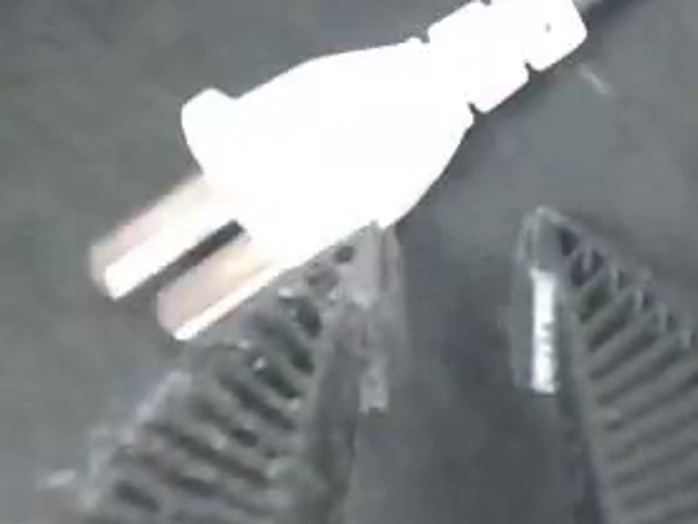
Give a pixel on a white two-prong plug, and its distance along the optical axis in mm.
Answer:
[347,148], 120 mm

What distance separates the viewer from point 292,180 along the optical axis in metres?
0.12

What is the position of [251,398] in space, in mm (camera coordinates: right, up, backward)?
(-8, -11, -102)

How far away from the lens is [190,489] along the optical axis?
94 mm

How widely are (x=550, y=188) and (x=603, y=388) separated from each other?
32mm

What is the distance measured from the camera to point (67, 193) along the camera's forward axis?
0.12 meters

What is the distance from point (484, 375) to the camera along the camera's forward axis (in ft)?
0.43

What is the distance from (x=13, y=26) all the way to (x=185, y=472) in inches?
1.97

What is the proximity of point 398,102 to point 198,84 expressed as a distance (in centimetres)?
2.1

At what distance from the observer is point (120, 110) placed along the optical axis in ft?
0.40

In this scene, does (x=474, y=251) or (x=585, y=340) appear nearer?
(x=585, y=340)

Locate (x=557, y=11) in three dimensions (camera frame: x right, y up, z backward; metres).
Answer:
(0.022, 0.026, -0.117)

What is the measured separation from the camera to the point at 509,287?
0.13 metres

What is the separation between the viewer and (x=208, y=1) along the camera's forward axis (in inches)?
4.64

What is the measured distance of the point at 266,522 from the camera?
3.60 inches

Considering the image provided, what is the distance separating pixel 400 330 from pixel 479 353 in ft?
0.03

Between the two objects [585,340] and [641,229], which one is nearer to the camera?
[585,340]
